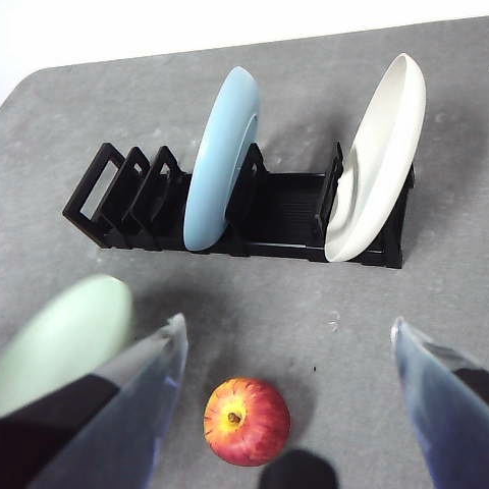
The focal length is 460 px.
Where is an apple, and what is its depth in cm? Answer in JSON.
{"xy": [248, 420], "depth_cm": 37.1}
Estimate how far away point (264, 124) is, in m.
0.649
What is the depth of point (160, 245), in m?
0.570
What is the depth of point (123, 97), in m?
0.792
